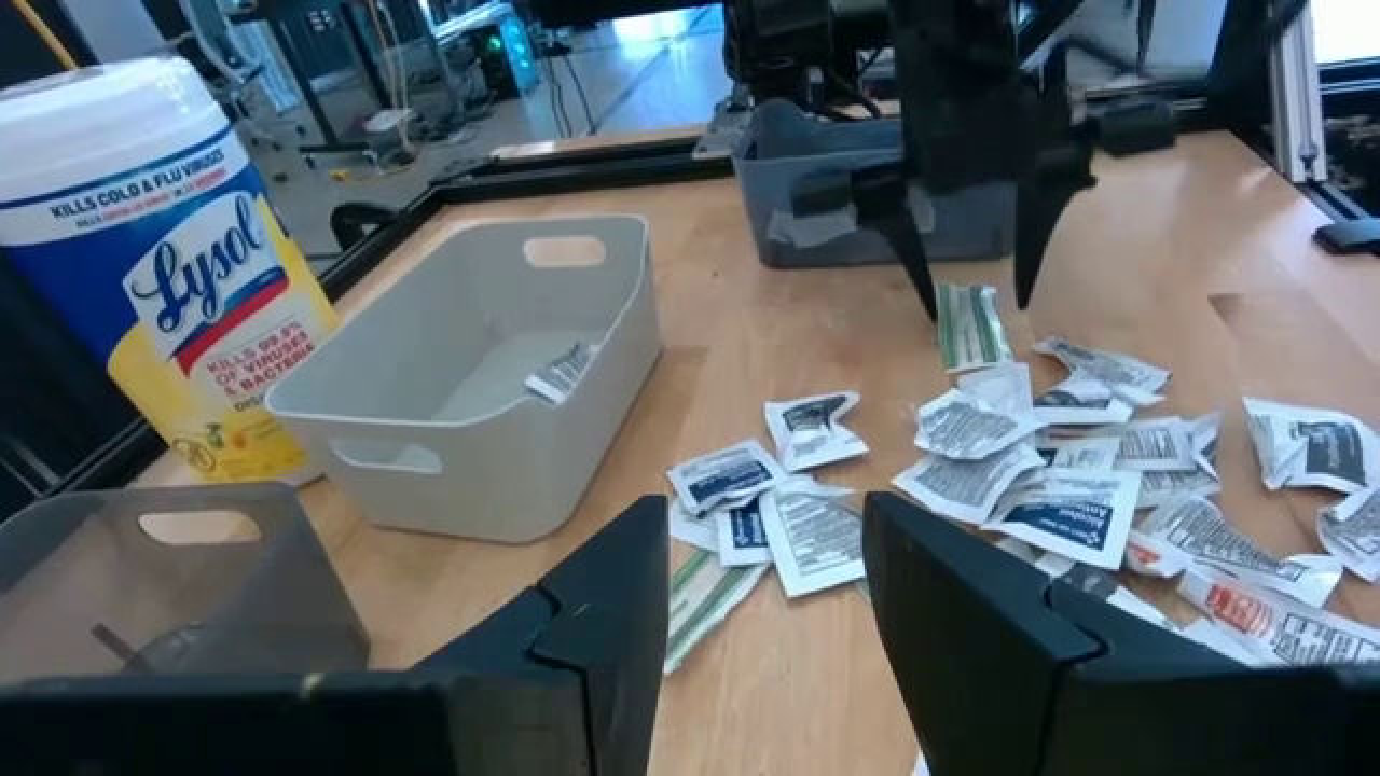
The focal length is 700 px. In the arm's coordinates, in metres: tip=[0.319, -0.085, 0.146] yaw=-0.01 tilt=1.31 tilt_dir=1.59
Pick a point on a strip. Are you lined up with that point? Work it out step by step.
Strip: pixel (973, 330)
Where the gripper would land if lowered straight down: below the picture
Error right in the picture ~ 0.130 m
Error up in the picture ~ 0.264 m
Picture right, in the arm's axes = (cos(yaw), sin(yaw)) = (cos(-0.01), sin(-0.01)) = (1.000, -0.010)
Picture up, in the arm's axes = (-sin(yaw), cos(yaw)) = (0.010, 1.000)
Move = error right * picture right + error up * picture up = 0.130 * (1.000, -0.010) + 0.264 * (0.010, 1.000) = (0.133, 0.263) m
New position = tip + move = (0.319, -0.085) + (0.133, 0.263) = (0.452, 0.178) m
Distance to move = sqrt(0.133**2 + 0.263**2) = 0.295 m
Lined up (within 0.02 m)? 0.295 >= 0.02, so no
